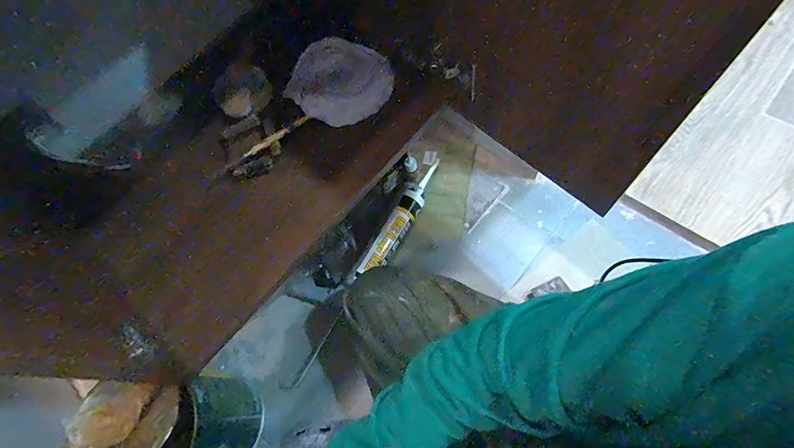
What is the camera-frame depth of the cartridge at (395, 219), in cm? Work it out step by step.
Edge pixels: (437, 160), (361, 274)
Real size across the view: about 26.0 cm
Size in pixels = sqrt((437 - 361)^2 + (274 - 160)^2) = 137 px
Focal length: about 390 px
Depth = focal length * real size / size in pixels = 390 * 26.0 / 137 = 74.0 cm
